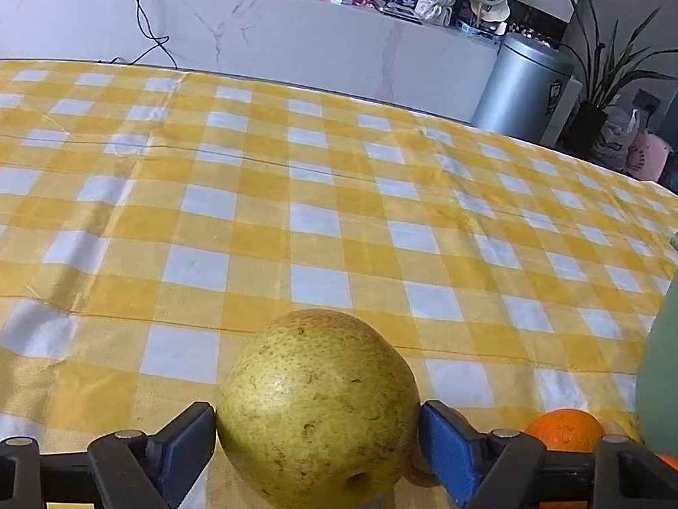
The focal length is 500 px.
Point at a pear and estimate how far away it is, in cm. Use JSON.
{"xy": [319, 402], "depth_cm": 12.3}
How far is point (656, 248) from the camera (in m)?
0.40
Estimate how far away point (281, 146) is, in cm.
34.7
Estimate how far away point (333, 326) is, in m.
0.14
